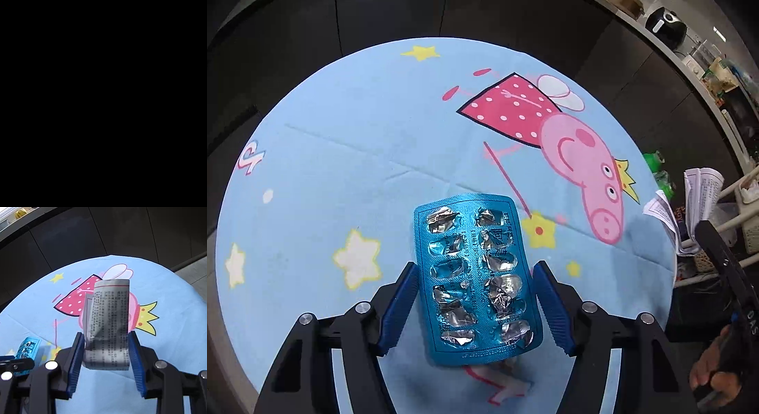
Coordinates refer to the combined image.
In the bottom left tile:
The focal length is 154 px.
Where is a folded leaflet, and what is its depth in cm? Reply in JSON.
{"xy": [108, 328], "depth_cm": 11.7}
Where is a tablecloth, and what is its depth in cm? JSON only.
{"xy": [181, 305], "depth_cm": 22.2}
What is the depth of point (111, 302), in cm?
11.7
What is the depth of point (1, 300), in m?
0.868
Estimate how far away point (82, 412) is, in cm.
15.1
